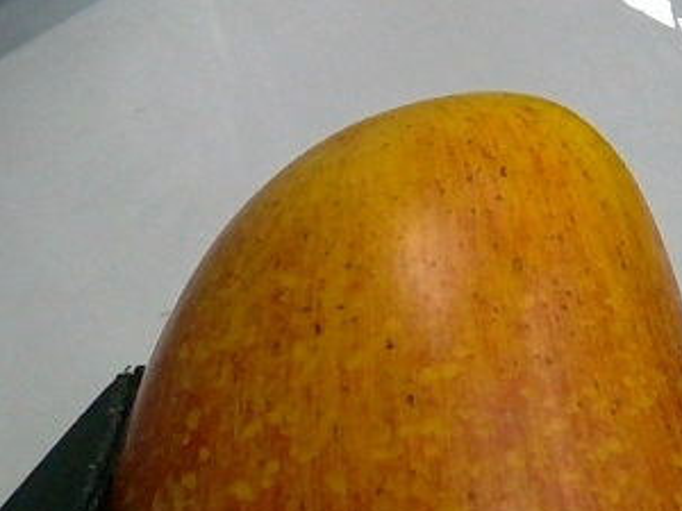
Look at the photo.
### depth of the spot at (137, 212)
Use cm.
Approximately 27.1 cm

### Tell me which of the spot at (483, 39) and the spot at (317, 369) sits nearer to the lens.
The spot at (317, 369)

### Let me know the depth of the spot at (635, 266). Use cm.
Approximately 8.0 cm

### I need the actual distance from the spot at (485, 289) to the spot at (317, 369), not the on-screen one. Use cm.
Approximately 1.5 cm

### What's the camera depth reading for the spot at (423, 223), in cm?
Approximately 7.6 cm

